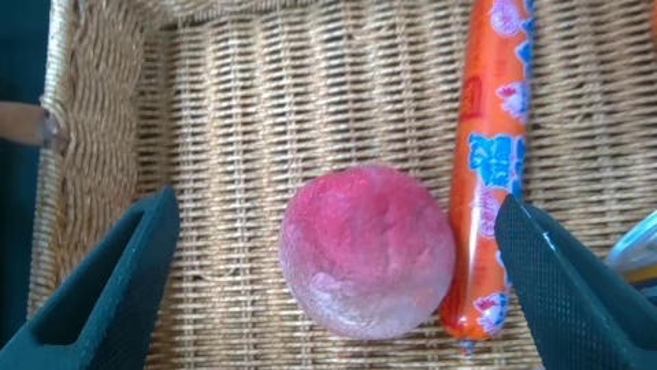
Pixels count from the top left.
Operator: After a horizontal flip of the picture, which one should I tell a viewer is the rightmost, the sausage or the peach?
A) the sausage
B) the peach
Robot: B) the peach
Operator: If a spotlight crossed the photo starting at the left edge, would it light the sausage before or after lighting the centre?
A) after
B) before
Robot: A) after
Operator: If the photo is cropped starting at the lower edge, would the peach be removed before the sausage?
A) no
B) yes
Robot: B) yes
